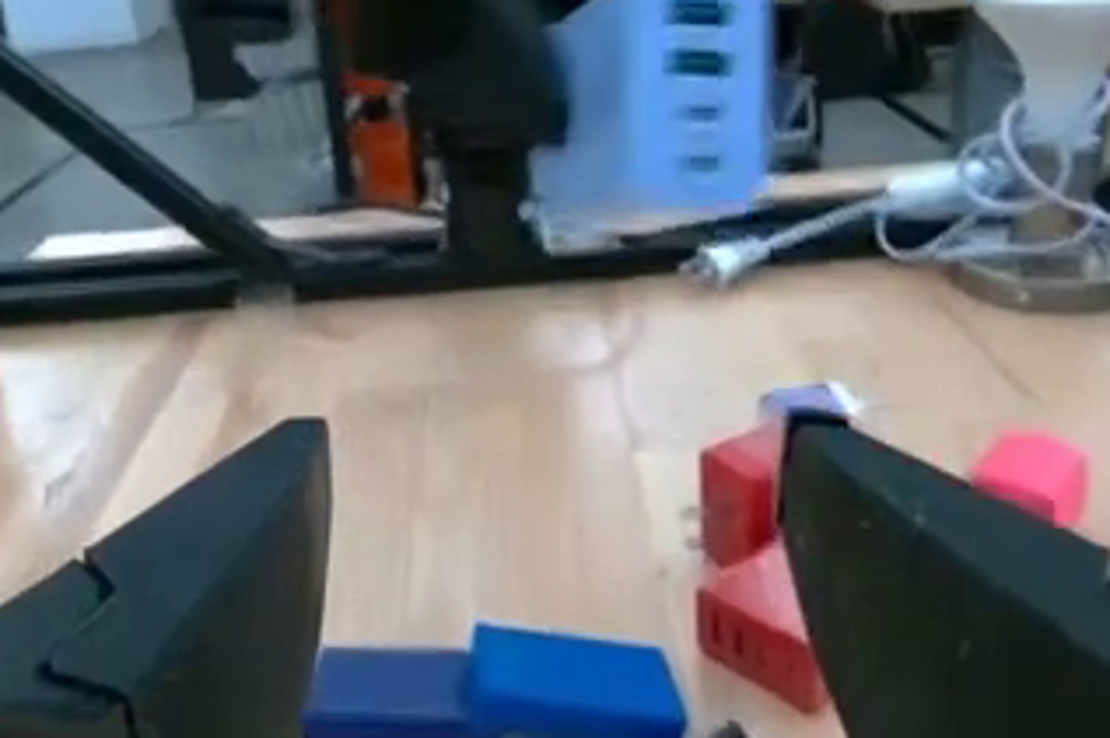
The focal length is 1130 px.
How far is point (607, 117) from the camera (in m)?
0.21
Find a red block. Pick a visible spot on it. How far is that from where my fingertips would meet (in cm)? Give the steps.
Where the fingertips would meet: at (551, 465), depth ≈ 10.9 cm
Red block: at (1034, 470), depth ≈ 39.7 cm
Forward = object depth − fingertip depth = 39.7 − 10.9 = 28.8 cm
Right of the fingertips ≈ 19.9 cm
Down from the fingertips ≈ 5.1 cm
Straight-line distance = √(forward² + right² + down²) = √(28.8² + 19.9² + 5.1²) = 35.4 cm
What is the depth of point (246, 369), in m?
0.63
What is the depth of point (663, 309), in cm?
64.6
